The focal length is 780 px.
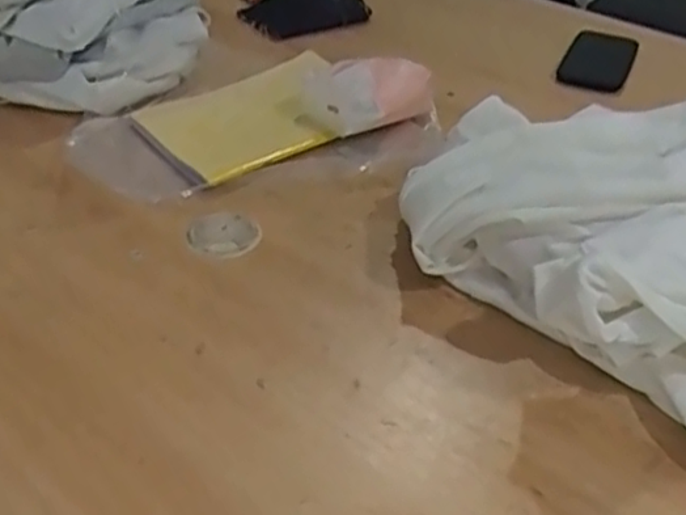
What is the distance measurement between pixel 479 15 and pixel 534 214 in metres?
0.529

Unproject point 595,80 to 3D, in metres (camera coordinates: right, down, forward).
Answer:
(0.297, -0.209, 0.925)

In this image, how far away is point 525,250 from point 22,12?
1.973ft

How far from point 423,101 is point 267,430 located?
0.422m

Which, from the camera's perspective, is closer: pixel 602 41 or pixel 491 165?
pixel 491 165

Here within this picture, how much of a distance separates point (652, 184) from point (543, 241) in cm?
11.5

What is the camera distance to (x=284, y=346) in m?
0.593

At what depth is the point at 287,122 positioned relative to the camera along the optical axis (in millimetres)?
832

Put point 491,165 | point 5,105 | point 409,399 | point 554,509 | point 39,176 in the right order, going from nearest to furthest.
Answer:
point 554,509 < point 409,399 < point 491,165 < point 39,176 < point 5,105

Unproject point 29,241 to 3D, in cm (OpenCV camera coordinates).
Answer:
(-27.7, -1.4, 68.1)

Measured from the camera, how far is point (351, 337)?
597 millimetres

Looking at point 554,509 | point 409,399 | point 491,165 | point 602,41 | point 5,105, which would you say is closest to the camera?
point 554,509

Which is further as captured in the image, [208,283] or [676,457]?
[208,283]

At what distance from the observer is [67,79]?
32.25 inches

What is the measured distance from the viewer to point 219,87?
35.33 inches

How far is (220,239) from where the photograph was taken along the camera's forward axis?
679 millimetres

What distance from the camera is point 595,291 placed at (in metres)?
0.483

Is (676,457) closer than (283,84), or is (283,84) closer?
(676,457)

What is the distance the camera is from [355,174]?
30.03 inches

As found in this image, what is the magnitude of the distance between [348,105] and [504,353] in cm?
30.8

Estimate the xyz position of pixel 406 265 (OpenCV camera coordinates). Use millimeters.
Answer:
(53, 7, 658)

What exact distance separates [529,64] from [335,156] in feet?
1.040

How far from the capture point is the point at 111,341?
0.578m
